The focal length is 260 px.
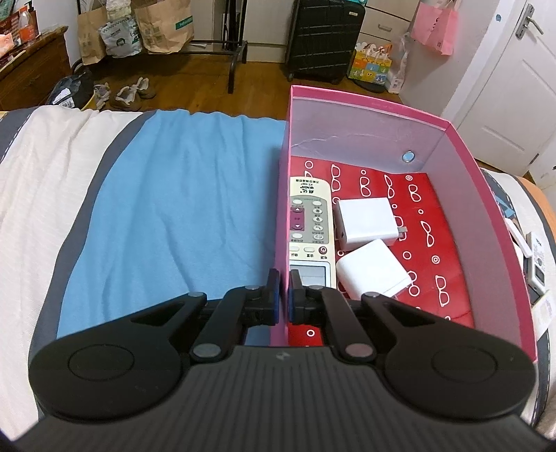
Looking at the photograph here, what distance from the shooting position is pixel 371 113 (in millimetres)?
265

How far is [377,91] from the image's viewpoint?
1.413 metres

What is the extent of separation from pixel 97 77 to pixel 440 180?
1657 millimetres

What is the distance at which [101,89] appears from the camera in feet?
3.021

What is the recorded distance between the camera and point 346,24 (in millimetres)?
1026

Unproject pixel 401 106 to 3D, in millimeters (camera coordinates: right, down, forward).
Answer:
(137, -125, 253)

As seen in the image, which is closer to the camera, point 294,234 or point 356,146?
point 294,234

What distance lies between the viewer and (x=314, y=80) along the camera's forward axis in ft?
4.381

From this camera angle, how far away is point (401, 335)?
0.061 metres

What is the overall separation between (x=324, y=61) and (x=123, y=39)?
106.7 centimetres

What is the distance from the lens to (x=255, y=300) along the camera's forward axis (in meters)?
0.097

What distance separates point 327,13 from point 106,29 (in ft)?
3.574

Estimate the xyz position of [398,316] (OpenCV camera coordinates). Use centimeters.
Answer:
(3.9, 3.3, 7.6)

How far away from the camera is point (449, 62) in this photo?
931mm

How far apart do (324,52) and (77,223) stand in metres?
1.366

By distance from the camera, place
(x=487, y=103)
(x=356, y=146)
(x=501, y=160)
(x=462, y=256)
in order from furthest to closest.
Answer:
(x=501, y=160) > (x=487, y=103) > (x=356, y=146) > (x=462, y=256)

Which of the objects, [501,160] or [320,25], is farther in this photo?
[501,160]
